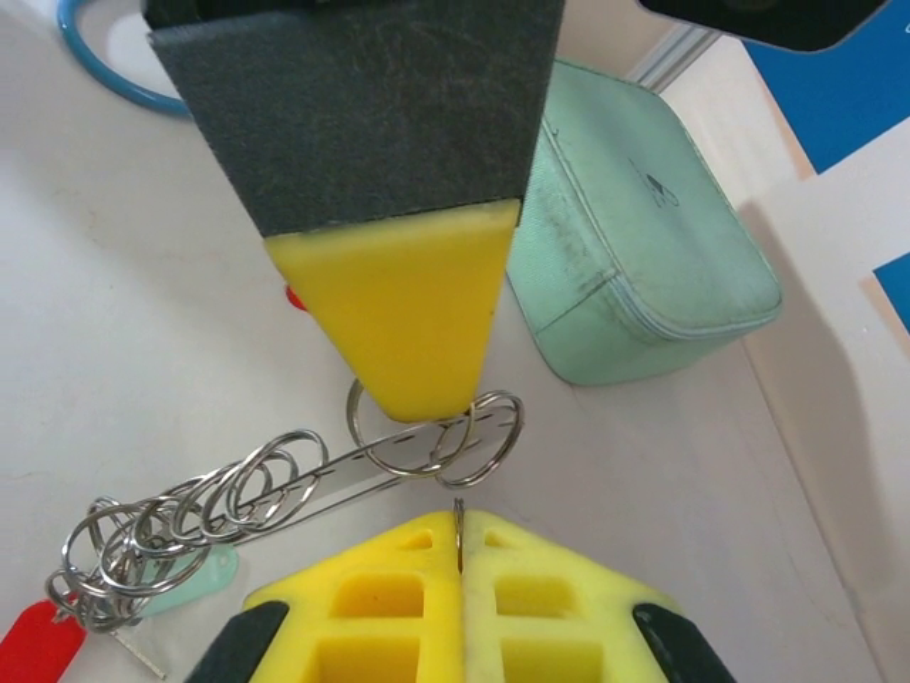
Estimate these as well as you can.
Which direction of camera yaw, right or left, would take the red-tagged key at (39, 646) farther from the middle of the image?
right
Suppose the red-tagged key at (39, 646) moved straight down the image without any sideways drift. Would it end up in the right half of the frame?
no
